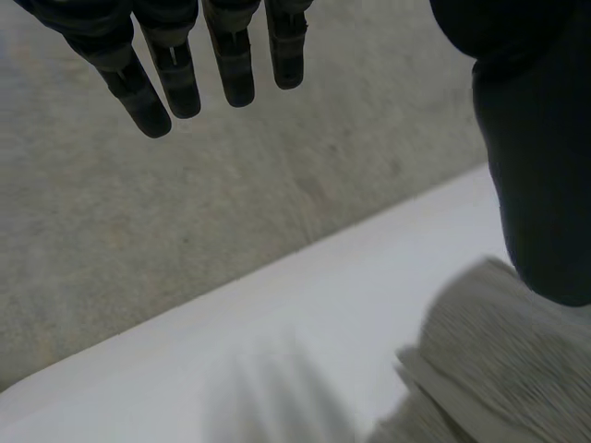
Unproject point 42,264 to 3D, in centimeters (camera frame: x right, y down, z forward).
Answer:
(-39.2, 6.2, 55.6)

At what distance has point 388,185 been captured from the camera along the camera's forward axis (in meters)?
0.715

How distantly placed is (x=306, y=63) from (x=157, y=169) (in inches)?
12.50

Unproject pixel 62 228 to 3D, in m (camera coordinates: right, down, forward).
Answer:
(-0.363, 0.006, 0.558)

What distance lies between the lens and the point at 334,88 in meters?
0.662

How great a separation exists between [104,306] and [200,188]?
0.248m

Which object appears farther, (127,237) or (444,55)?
(444,55)

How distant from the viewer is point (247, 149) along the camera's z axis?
2.058 feet

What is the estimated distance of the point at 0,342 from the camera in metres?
0.550

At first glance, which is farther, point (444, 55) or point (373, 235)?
point (444, 55)

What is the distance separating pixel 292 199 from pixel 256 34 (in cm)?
28.8

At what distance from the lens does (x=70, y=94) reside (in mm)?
543

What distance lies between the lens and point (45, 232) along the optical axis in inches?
21.75

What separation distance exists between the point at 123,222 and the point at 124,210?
0.064 ft

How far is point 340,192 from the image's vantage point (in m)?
0.687

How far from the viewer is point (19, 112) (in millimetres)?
527

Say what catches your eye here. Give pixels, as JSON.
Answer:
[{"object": "towel", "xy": [502, 354]}]

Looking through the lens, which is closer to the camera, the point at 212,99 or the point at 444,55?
the point at 212,99
